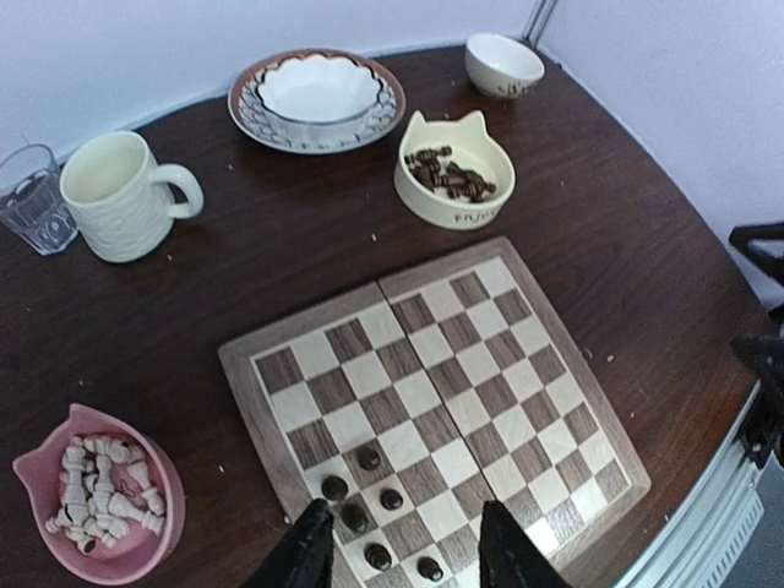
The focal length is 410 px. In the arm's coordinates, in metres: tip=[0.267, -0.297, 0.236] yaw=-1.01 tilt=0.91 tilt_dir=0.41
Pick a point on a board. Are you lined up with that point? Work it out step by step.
Board: pixel (445, 366)
Going straight down, the gripper lands at: (354, 507)
Error right in the picture ≈ 0.069 m
Error up in the picture ≈ 0.111 m
Picture right, in the arm's axes = (cos(yaw), sin(yaw)) = (cos(-1.01), sin(-1.01)) = (0.532, -0.847)
Picture up, in the arm's axes = (-sin(yaw), cos(yaw)) = (0.847, 0.532)
Move = error right · picture right + error up · picture up = 0.069 · (0.532, -0.847) + 0.111 · (0.847, 0.532) = (0.131, 0.001) m
Target = tip + move = (0.267, -0.297) + (0.131, 0.001) = (0.398, -0.296) m
Distance to move = √(0.131² + 0.001²) = 0.131 m
Lined up (within 0.02 m)? 0.131 ≥ 0.02, so no
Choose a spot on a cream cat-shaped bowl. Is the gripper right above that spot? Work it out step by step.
Cream cat-shaped bowl: pixel (474, 152)
Going straight down, the gripper lands at: (354, 507)
Error right in the picture ≈ 0.116 m
Error up in the picture ≈ 0.371 m
Picture right, in the arm's axes = (cos(yaw), sin(yaw)) = (cos(-1.01), sin(-1.01)) = (0.532, -0.847)
Picture up, in the arm's axes = (-sin(yaw), cos(yaw)) = (0.847, 0.532)
Move = error right · picture right + error up · picture up = 0.116 · (0.532, -0.847) + 0.371 · (0.847, 0.532) = (0.376, 0.099) m
Target = tip + move = (0.267, -0.297) + (0.376, 0.099) = (0.643, -0.198) m
Distance to move = √(0.376² + 0.099²) = 0.389 m
Lined up (within 0.02 m)? 0.389 ≥ 0.02, so no
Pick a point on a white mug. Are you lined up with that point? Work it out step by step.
White mug: pixel (118, 196)
Going straight down, the gripper lands at: (354, 507)
Error right in the picture ≈ -0.213 m
Error up in the picture ≈ 0.206 m
Picture right, in the arm's axes = (cos(yaw), sin(yaw)) = (cos(-1.01), sin(-1.01)) = (0.532, -0.847)
Picture up, in the arm's axes = (-sin(yaw), cos(yaw)) = (0.847, 0.532)
Move = error right · picture right + error up · picture up = -0.213 · (0.532, -0.847) + 0.206 · (0.847, 0.532) = (0.061, 0.290) m
Target = tip + move = (0.267, -0.297) + (0.061, 0.290) = (0.328, -0.007) m
Distance to move = √(0.061² + 0.290²) = 0.296 m
Lined up (within 0.02 m)? 0.296 ≥ 0.02, so no
